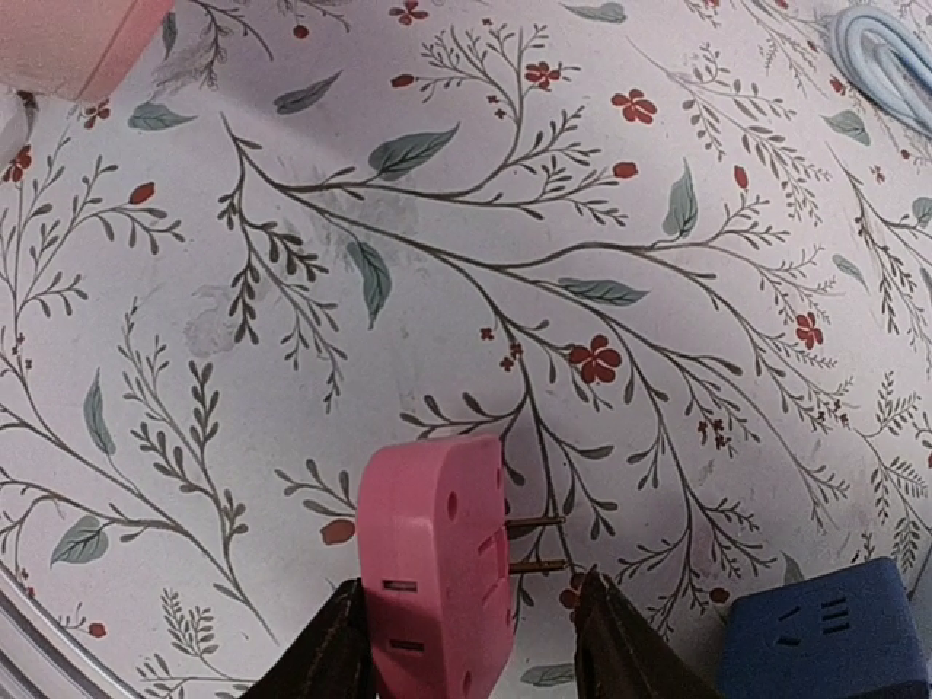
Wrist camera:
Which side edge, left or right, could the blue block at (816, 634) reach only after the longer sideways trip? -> Left
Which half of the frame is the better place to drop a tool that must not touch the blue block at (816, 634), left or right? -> Left
